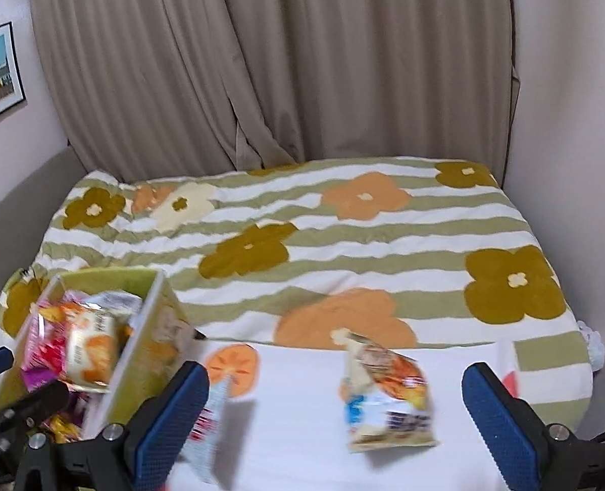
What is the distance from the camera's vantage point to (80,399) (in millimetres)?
266

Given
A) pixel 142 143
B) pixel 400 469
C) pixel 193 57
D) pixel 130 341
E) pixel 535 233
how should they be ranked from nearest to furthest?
pixel 400 469, pixel 130 341, pixel 535 233, pixel 193 57, pixel 142 143

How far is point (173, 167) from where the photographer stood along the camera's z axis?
4.954 feet

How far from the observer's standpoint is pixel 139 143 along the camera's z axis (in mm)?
1426

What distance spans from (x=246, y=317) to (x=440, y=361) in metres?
0.437

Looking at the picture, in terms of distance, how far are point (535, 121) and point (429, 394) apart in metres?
1.095

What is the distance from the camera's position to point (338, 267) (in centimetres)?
74.2

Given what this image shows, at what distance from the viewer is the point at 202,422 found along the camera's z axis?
0.259 m

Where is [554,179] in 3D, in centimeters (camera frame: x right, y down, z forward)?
(82.4, -25.0, 76.4)

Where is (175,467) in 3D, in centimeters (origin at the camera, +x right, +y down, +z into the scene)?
(-15.5, 24.8, 26.8)

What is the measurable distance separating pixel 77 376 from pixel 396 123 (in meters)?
1.321

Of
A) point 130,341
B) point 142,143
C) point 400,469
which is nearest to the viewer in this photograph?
point 400,469

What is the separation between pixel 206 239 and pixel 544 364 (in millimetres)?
951

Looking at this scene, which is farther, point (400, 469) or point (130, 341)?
point (130, 341)

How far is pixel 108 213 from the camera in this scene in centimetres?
112.1

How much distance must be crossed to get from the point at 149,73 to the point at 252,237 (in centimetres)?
104.8

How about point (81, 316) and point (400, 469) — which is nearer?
point (400, 469)

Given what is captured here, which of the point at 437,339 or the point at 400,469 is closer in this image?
the point at 400,469

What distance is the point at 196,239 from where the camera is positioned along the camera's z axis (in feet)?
3.161

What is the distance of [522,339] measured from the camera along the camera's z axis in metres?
0.472

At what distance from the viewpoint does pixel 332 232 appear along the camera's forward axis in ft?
2.799

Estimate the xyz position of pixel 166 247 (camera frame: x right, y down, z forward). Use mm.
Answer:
(-453, -4, 963)

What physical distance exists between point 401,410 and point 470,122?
125.9 centimetres
